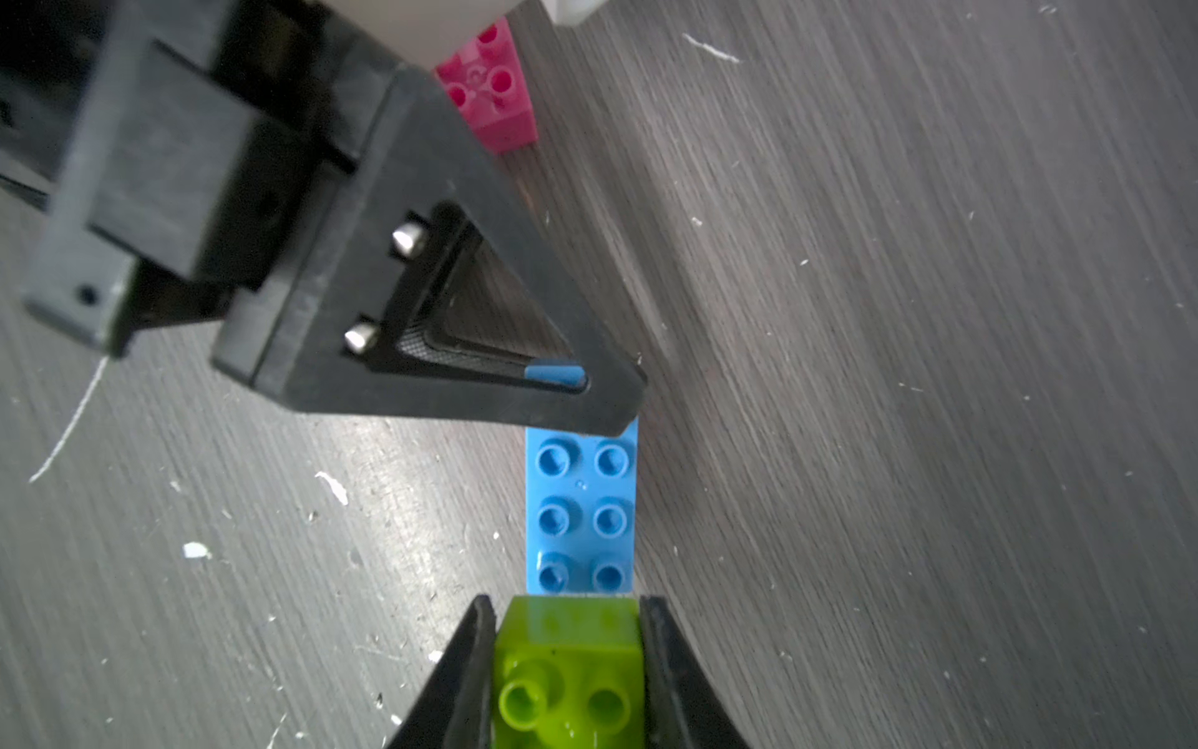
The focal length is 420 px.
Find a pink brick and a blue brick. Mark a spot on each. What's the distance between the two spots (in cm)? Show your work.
Pink brick: at (480, 76), depth ≈ 14.0 cm
Blue brick: at (580, 490), depth ≈ 12.1 cm
Offset across the image ≈ 12.9 cm
Depth offset = 14.0 - 12.1 = 1.9 cm
Straight-line distance = √(offset across the image² + depth offset²) = √(12.9² + 1.9²) = 13.0 cm
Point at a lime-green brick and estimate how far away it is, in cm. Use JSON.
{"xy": [568, 643], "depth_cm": 8.4}
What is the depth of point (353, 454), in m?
0.162
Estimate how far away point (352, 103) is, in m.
0.073
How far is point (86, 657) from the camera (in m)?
0.166
